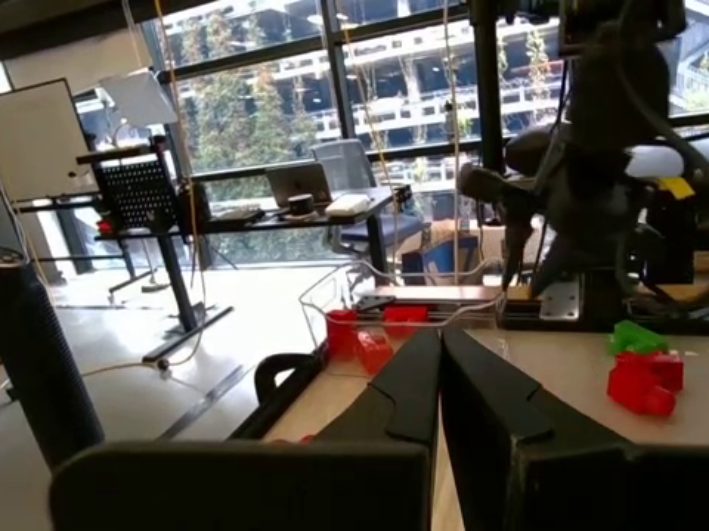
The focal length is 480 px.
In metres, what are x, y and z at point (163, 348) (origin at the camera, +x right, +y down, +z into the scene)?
(-1.106, 0.485, 2.832)

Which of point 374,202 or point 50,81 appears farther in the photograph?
point 50,81

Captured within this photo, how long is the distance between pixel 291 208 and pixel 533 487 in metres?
2.195

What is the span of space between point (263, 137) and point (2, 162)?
1.990 meters

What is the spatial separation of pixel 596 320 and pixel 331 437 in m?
0.643

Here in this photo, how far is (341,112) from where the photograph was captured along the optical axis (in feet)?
11.115

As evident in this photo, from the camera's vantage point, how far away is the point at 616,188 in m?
0.347

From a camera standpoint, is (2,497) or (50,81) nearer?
(2,497)

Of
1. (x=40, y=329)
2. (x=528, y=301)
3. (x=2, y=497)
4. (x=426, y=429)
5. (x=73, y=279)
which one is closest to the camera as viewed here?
(x=426, y=429)

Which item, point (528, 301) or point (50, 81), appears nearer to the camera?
point (528, 301)

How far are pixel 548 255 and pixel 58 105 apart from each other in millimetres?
4070

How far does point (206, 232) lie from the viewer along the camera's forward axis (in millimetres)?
2308

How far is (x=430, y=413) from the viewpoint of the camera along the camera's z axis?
2.61 inches

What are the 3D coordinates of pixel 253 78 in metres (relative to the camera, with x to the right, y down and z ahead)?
(-0.718, -1.337, 3.470)

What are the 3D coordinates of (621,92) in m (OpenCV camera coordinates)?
(0.170, -0.111, 0.294)

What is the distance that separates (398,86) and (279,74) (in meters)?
0.857

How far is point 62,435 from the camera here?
126.9 cm

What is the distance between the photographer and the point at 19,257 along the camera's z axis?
121.8 cm

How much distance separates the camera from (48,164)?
367.1cm

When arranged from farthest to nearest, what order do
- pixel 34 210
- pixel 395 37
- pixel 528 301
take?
1. pixel 34 210
2. pixel 395 37
3. pixel 528 301

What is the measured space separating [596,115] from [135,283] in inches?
168.78

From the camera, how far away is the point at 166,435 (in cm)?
204.8

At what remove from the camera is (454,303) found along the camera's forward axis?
76.3cm
